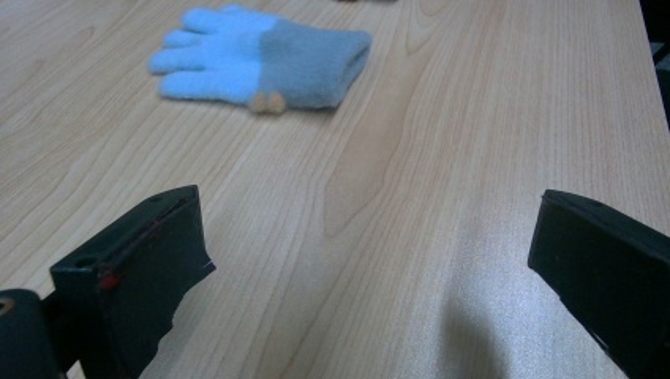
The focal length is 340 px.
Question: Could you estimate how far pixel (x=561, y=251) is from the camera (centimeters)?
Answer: Maybe 8.0 cm.

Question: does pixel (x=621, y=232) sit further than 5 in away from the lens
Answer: no

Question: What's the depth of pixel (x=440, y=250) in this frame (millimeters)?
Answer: Maybe 128 mm.

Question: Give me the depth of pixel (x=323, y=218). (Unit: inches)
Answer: Roughly 5.5 in from the viewpoint.

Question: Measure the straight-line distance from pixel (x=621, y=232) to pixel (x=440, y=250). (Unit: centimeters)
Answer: roughly 6.6 cm

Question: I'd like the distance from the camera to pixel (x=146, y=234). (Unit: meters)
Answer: Estimated at 0.067 m.

